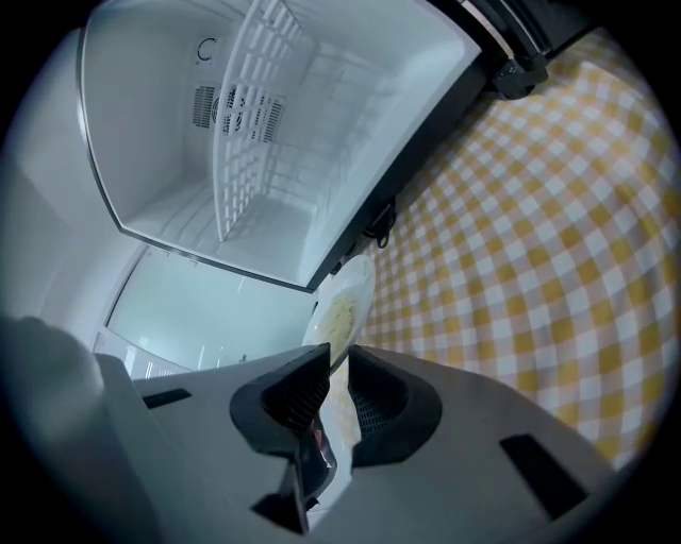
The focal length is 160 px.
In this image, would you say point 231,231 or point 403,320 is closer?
point 403,320

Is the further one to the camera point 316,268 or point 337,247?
point 316,268

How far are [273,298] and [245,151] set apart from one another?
1374 mm

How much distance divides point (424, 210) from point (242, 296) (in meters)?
1.521

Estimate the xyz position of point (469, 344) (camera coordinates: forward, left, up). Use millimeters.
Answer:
(75, -77, -45)

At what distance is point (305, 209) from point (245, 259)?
202mm

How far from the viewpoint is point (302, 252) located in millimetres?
324

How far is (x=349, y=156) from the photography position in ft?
0.795

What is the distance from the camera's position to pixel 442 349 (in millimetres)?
91

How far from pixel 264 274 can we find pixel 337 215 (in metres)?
0.167

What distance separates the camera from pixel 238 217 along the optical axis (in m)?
0.291

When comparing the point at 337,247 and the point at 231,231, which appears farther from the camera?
the point at 231,231

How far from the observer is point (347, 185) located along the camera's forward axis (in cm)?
20.0

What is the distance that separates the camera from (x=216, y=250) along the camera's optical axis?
0.243 meters

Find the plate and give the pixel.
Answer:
(343,303)

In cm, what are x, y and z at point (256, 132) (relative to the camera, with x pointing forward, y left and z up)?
(23.9, 16.6, 27.0)

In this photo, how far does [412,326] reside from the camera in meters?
0.123

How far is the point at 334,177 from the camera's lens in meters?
0.297
